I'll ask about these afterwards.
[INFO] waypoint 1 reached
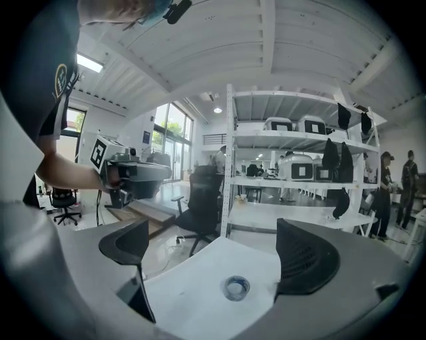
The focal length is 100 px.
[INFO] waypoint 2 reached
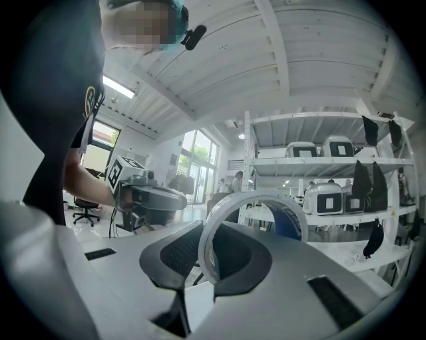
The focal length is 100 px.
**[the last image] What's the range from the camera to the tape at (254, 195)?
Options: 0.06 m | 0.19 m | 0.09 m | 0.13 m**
0.09 m

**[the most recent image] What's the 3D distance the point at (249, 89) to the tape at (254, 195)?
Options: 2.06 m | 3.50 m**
2.06 m

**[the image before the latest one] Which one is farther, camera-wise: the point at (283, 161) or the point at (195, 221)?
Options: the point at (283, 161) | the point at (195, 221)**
the point at (195, 221)

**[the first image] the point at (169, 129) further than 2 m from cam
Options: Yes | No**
Yes

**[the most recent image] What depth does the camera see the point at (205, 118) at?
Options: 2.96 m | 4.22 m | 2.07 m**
2.07 m

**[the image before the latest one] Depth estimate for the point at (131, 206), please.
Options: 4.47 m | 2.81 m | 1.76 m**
1.76 m

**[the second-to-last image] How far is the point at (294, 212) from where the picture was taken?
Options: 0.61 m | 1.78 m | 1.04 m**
1.04 m

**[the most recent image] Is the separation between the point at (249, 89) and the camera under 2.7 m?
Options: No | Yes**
Yes

